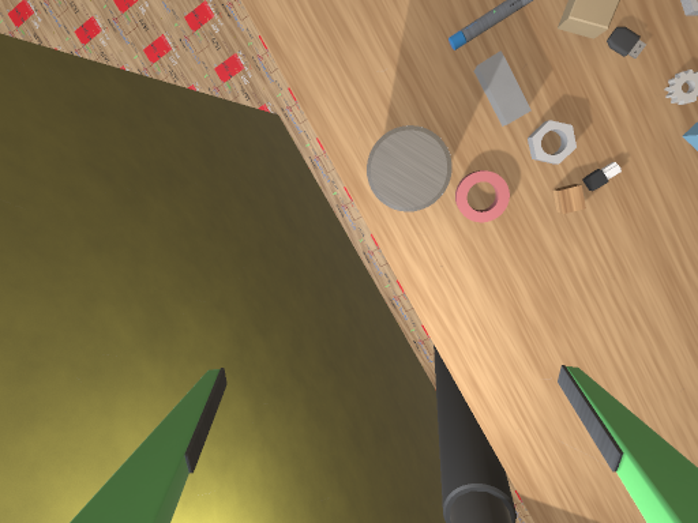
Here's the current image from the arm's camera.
**Question:** What's the difference between how far the plug located at <601, 176> is and how far the can located at <409, 168> is from the camera?
**Answer:** It's 66 millimetres deeper.

**Question:** What's farther from the viewpoint: the nut located at <565, 146> or the spot at pixel <360, 278>?
**Answer:** I think the spot at pixel <360, 278>.

**Question:** What distance is the spot at pixel <254, 399> from the camera at?
**Answer:** 535 millimetres or so.

**Question:** For this image, determine the depth of the block located at <502, 89>.
**Answer:** 420 millimetres, roughly.

**Question:** Now find how far the block located at <502, 89> is from the can located at <409, 168>.
**Answer:** Somewhere around 138 millimetres.

